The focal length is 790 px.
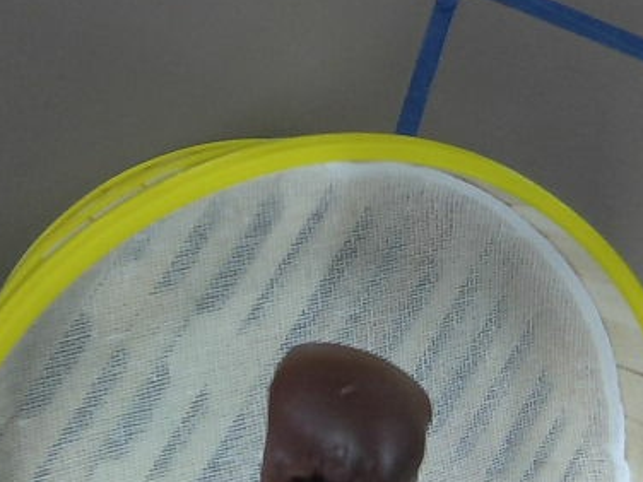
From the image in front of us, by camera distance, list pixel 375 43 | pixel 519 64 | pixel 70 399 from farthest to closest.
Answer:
1. pixel 519 64
2. pixel 375 43
3. pixel 70 399

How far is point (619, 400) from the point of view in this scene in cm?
26.4

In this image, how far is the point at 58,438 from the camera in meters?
0.220

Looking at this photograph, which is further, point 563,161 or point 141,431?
point 563,161

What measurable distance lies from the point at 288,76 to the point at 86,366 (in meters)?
0.148

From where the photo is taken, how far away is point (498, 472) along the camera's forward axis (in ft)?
0.865

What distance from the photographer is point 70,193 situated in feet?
0.964

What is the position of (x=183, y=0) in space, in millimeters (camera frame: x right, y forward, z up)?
(-53, 299, 92)

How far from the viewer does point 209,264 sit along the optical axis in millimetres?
231

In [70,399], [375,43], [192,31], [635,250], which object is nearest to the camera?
[70,399]

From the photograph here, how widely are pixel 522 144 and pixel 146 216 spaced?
21.0 cm

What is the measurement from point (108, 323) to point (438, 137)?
173mm

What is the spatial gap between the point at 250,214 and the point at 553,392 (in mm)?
116

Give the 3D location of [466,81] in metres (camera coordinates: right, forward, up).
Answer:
(0.061, 0.339, 0.068)

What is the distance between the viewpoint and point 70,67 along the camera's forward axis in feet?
0.949

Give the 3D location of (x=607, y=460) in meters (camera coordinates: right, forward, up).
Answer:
(0.094, 0.266, -0.072)

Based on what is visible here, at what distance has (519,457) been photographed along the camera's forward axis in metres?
0.264

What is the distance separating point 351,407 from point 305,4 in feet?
0.699

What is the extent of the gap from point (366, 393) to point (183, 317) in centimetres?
10.3

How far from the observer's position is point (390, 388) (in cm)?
14.5

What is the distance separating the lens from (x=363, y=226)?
0.241 metres

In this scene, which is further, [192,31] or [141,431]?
[192,31]

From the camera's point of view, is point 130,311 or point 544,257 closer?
point 130,311
